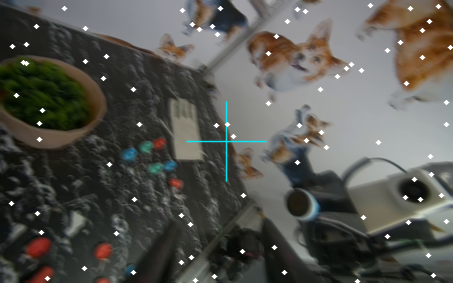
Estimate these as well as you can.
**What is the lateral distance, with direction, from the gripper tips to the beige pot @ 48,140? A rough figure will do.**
Left: 30 centimeters

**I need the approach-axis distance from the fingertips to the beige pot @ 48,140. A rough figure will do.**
18 centimeters

